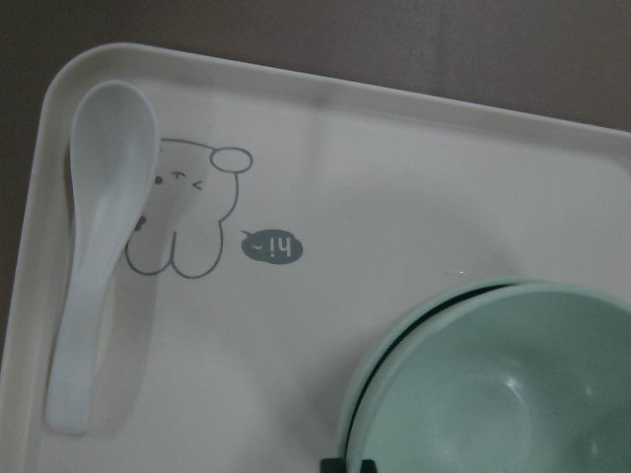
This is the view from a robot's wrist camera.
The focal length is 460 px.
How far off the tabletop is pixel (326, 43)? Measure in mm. It's 0 mm up.
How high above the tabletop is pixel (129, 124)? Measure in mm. It's 17 mm up.
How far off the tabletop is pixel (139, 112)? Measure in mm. Its height is 19 mm.
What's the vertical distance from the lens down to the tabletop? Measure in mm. The camera is at 216 mm.
